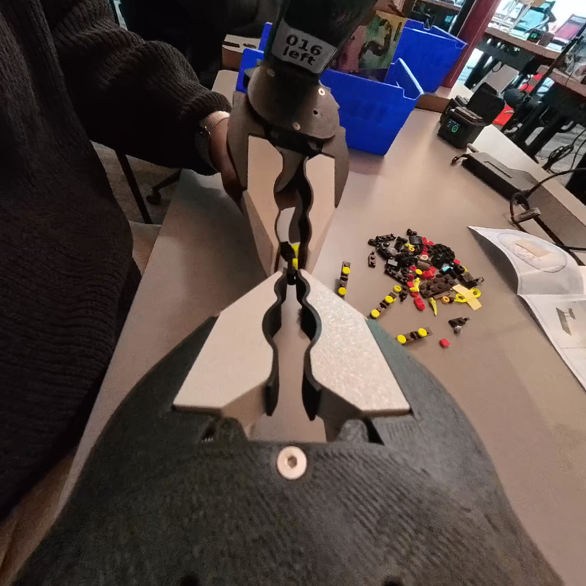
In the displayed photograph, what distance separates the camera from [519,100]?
2118mm

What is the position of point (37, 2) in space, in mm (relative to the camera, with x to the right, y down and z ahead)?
(-182, -207, 175)

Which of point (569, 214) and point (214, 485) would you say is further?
point (569, 214)

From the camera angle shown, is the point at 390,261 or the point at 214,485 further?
the point at 390,261

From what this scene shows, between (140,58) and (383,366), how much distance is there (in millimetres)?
354

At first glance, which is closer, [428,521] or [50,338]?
[428,521]

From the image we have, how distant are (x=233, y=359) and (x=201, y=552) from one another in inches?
1.71

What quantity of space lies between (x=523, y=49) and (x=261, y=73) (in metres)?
2.700

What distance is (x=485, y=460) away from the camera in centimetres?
5.4

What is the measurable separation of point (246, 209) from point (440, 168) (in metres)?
0.486

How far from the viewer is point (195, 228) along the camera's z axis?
27.9 cm

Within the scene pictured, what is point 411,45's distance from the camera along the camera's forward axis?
594 millimetres

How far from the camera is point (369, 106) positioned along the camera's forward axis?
1.306ft

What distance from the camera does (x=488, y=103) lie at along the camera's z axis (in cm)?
52.2

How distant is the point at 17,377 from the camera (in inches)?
5.63

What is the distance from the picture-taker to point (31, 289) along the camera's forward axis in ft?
0.522

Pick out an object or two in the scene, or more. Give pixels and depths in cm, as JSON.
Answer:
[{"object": "strip", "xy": [290, 253], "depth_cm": 16.9}, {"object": "instruction booklet", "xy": [539, 269], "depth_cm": 31.6}, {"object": "blue bin", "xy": [374, 111], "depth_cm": 40.4}]

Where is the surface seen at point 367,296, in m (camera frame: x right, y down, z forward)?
(0.080, 0.003, 0.266)
